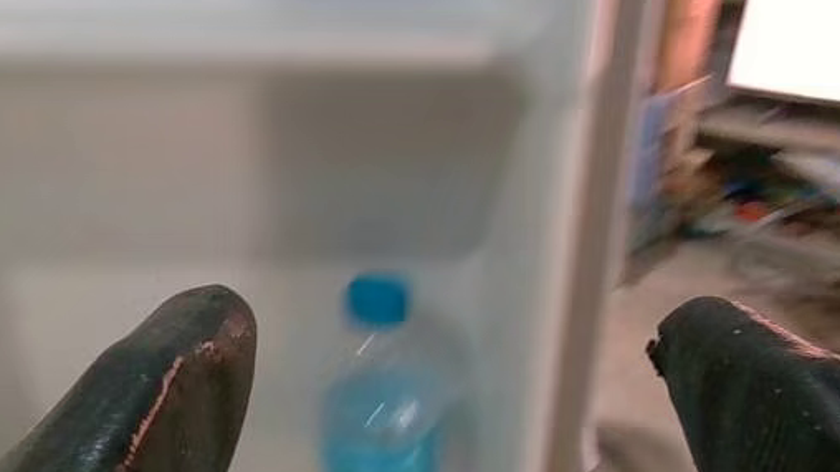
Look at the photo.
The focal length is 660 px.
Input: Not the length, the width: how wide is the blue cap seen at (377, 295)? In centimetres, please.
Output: Roughly 2.8 centimetres
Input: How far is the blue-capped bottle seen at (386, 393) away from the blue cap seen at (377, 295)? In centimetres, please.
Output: Roughly 5.2 centimetres
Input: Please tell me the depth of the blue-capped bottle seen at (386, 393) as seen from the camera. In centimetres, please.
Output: Roughly 32.4 centimetres
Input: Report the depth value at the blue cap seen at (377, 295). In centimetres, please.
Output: Roughly 30.3 centimetres
